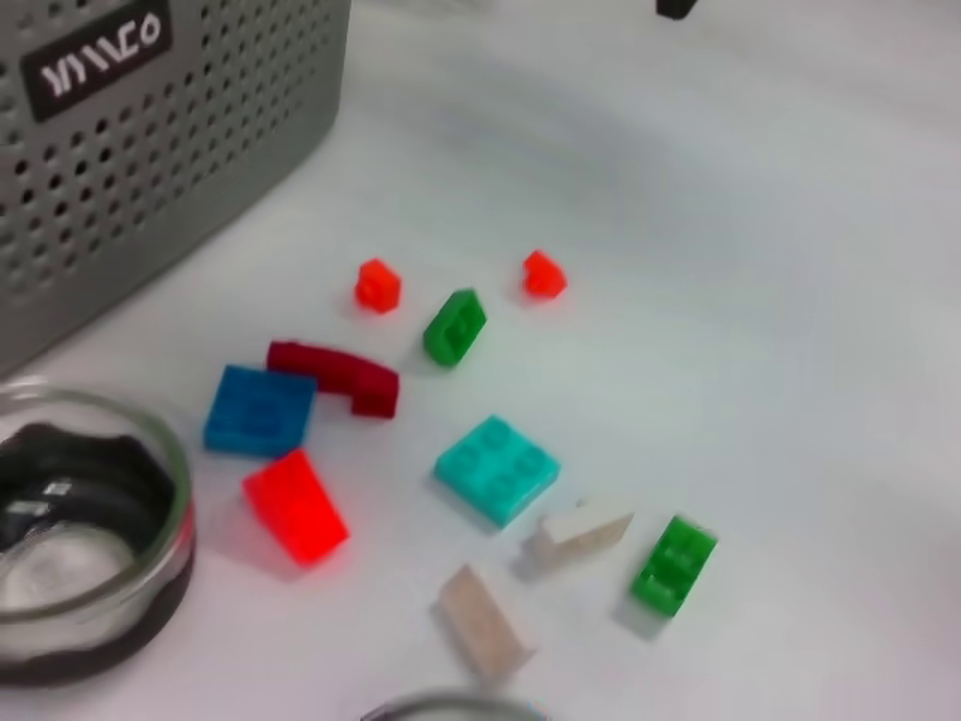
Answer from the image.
Let me know the length of the white block at <496, 649>. (Unit: mm)

32 mm

The green block at <668, 574> to the white block at <496, 649>, how far in mm?

63 mm

Hey, how wide's the white block at <496, 649> in mm?

16 mm

Estimate the distance from the camera to the green block at <668, 574>. (Unit: mm)

292 mm

Please tell me the depth of the white block at <496, 649> as seen from the camera. (Unit: mm)

266 mm

